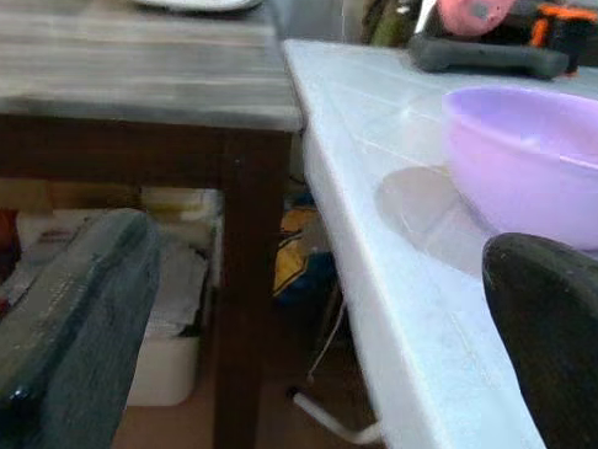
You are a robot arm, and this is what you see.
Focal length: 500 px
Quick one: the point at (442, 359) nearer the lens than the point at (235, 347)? yes
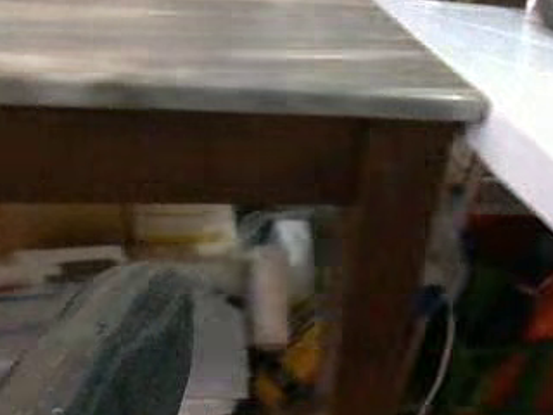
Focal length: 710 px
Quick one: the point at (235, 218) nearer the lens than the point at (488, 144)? no
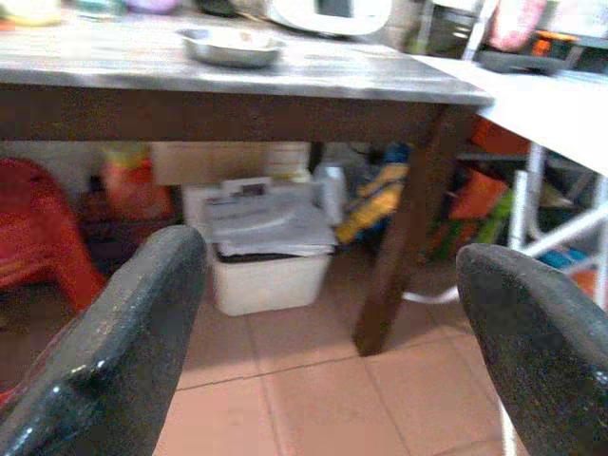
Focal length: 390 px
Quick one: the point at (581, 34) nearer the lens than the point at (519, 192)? no
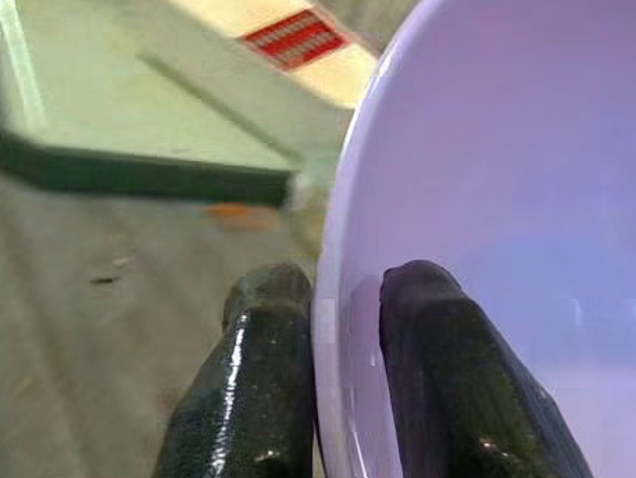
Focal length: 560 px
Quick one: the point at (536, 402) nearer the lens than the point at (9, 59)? yes
